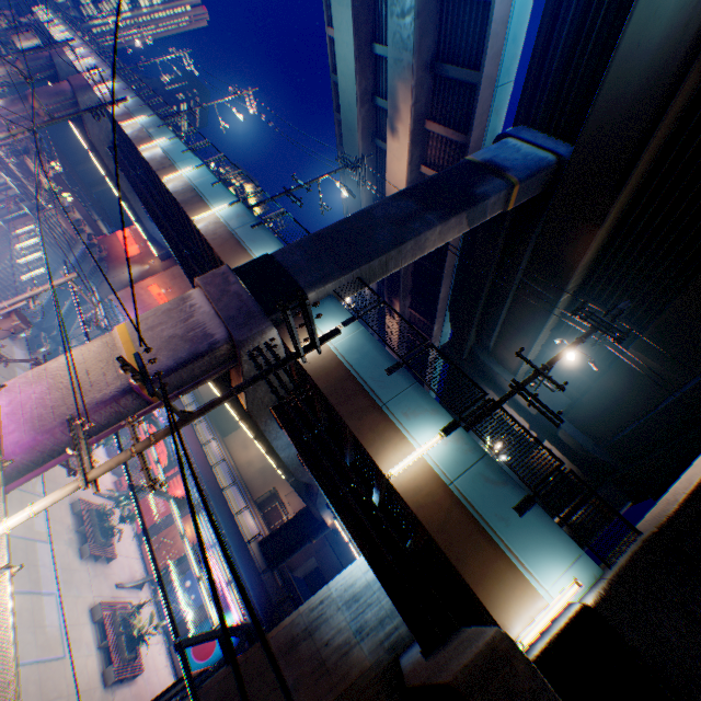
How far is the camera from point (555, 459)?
8984mm

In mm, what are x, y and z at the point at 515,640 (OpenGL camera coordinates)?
(3338, -5867, -7098)

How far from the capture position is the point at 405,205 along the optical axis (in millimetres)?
15188

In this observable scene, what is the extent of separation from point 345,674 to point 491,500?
425 inches

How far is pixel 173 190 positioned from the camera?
19.0 metres

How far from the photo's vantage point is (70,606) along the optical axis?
1852 cm

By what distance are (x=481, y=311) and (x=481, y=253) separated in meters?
5.03

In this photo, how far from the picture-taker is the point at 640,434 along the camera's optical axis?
762 inches

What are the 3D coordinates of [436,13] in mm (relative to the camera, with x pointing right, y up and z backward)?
(4285, 16786, -17469)

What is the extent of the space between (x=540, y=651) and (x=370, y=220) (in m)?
14.0

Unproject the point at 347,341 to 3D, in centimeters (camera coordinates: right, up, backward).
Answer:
(-9, 32, -1193)

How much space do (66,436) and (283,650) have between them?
38.6 feet

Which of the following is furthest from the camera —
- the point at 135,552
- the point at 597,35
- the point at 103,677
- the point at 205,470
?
the point at 205,470

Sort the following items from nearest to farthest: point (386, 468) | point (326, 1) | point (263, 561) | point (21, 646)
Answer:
point (386, 468)
point (21, 646)
point (326, 1)
point (263, 561)

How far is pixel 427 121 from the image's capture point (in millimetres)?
21125

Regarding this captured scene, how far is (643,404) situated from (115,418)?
79.9 ft

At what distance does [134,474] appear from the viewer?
3044cm

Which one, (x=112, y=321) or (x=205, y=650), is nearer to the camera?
(x=205, y=650)

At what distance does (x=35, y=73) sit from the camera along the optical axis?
1398 inches

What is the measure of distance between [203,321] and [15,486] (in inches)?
275

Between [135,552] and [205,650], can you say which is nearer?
[205,650]

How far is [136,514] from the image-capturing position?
23.7 metres

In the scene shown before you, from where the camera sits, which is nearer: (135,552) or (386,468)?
(386,468)
